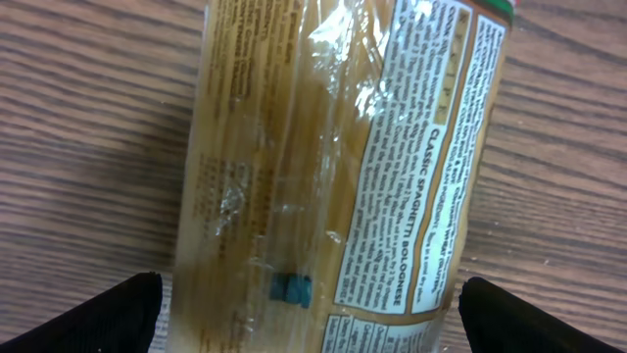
(1) sideways offset the packet at [347, 92] vs gripper
[centimeters] Number only. Positive means right.
Solution: 0.8
(2) vertical offset of the packet at [347, 92] from the tool axis in the gripper's frame in centimeters? Number only. Count down as positive.
Solution: -5.9
